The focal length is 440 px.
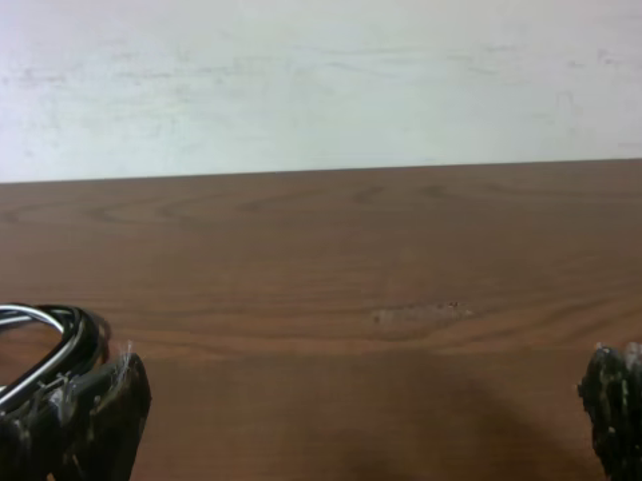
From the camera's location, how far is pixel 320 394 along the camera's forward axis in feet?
0.97

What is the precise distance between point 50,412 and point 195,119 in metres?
0.57

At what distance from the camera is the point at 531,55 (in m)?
0.52

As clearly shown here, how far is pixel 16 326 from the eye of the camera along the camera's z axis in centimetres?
38.8

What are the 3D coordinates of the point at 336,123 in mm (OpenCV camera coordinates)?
(22, -157, 583)

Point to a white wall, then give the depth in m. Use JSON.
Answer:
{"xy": [333, 80], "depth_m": 0.554}

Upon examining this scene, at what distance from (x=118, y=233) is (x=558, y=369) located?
1.528ft

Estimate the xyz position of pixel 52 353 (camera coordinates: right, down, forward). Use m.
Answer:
(-0.194, 0.082, 0.331)

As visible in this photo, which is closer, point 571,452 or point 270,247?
point 571,452

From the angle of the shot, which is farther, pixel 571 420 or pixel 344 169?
pixel 344 169

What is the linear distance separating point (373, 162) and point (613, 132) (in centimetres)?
33.0

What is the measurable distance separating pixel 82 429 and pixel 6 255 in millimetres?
509

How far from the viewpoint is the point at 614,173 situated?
1.777 feet

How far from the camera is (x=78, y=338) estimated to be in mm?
344

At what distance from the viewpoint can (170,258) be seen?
458mm

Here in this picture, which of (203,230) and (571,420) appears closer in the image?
(571,420)

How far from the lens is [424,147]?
1.937ft

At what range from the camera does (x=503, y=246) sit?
1.386ft
